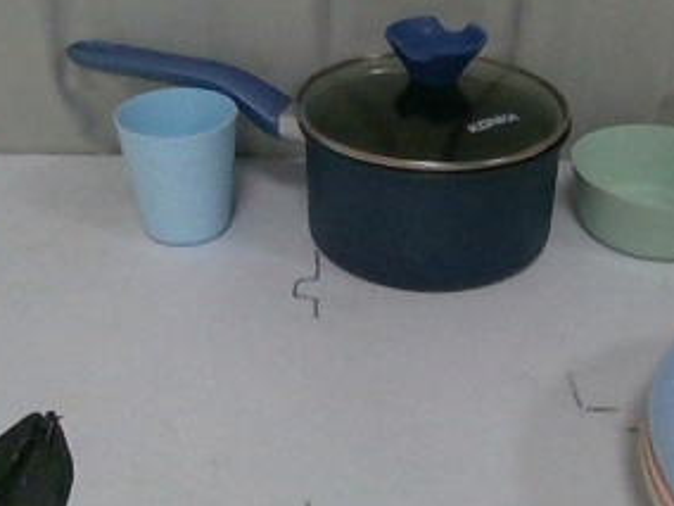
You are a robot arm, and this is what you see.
[request] distance from the point at 596,305 to the point at 48,207? [m]
[reply] roughly 0.376 m
[request] distance from the point at 233,231 to the point at 611,352? [m]
[reply] roughly 0.257 m
[request] distance from the point at 532,393 to the point at 530,253? [m]
[reply] roughly 0.120 m
